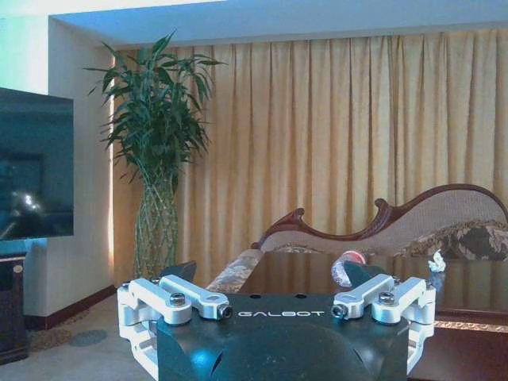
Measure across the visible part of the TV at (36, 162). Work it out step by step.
Real size ≈ 93.1 cm
Edges: (36, 94), (36, 237)
Size in pixels = 237 - 94 = 143 px
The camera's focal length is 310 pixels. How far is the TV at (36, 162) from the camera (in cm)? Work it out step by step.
Distance = focal length * real size / size in pixels = 310 * 93.1 / 143 = 201.8 cm
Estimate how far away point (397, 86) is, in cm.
262.6
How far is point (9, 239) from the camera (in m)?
1.90
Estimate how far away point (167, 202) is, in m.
2.27
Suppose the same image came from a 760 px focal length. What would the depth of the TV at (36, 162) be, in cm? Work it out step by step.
Distance = focal length * real size / size in pixels = 760 * 93.1 / 143 = 494.8 cm
